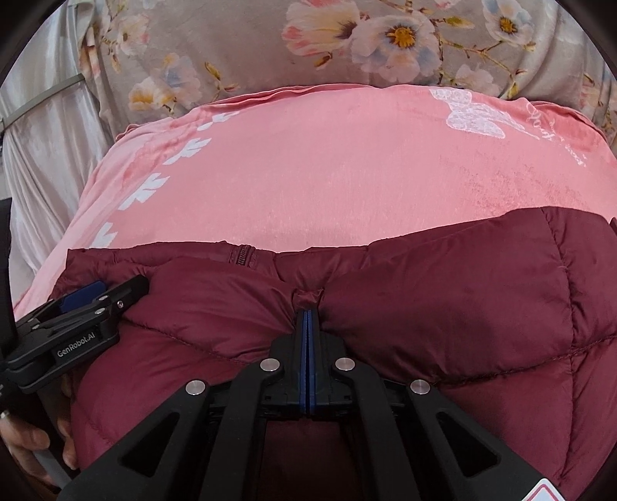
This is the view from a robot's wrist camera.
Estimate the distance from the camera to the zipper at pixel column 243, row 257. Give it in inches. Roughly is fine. 6 in, roughly.
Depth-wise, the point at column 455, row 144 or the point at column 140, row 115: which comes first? It looks like the point at column 455, row 144 is nearer.
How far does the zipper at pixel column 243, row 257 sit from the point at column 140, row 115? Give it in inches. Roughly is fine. Roughly 32 in in a straight line.
